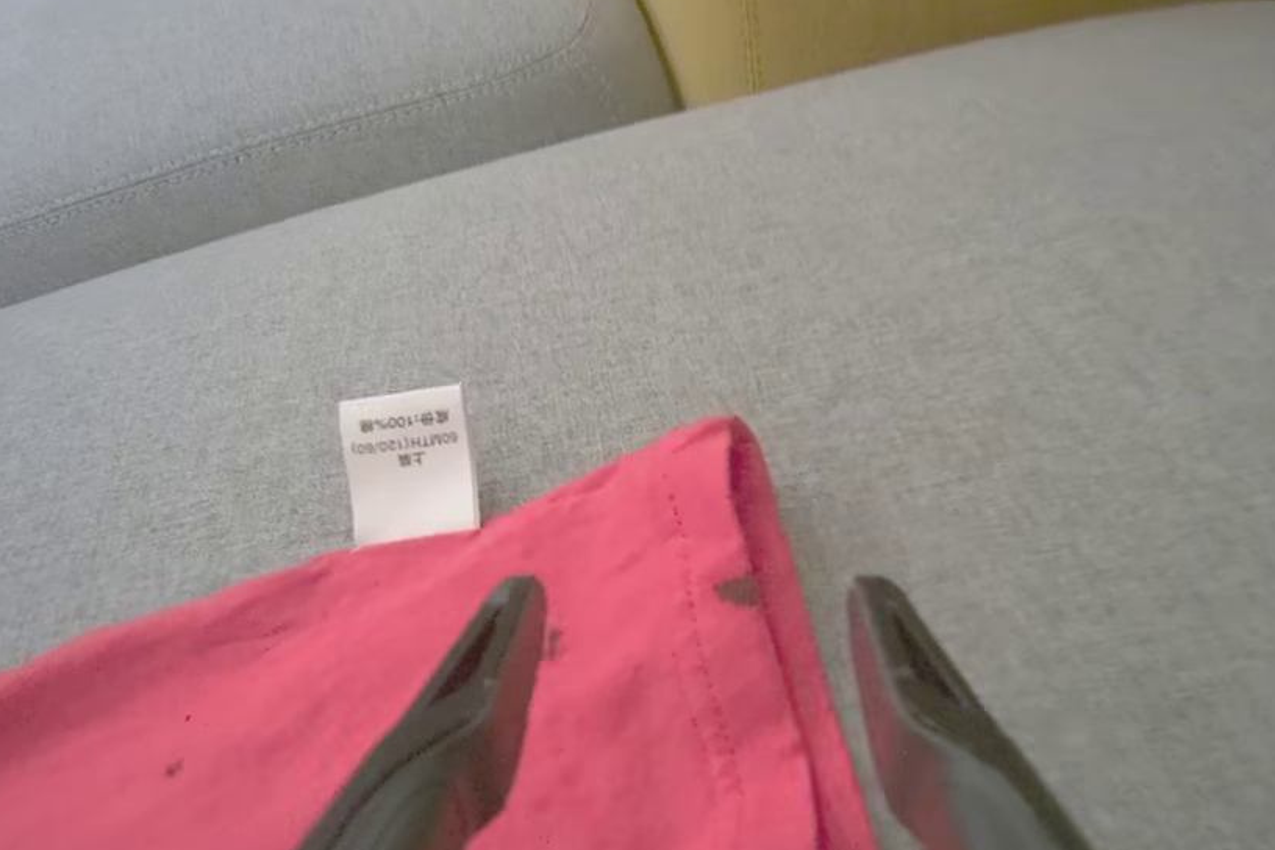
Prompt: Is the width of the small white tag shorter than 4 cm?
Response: Yes.

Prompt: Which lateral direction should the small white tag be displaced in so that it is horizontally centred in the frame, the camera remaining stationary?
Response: right

